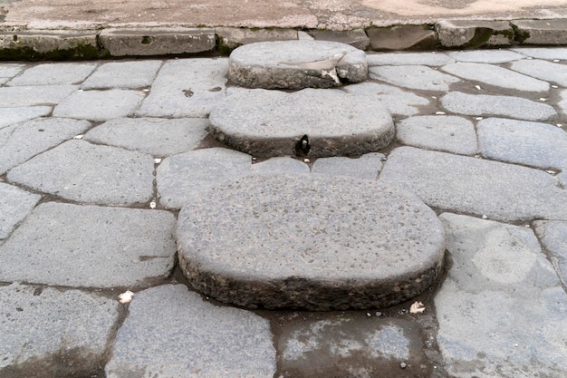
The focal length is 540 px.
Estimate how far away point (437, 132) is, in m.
2.191
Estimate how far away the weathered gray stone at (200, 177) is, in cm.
188.9
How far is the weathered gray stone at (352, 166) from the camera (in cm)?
193.2
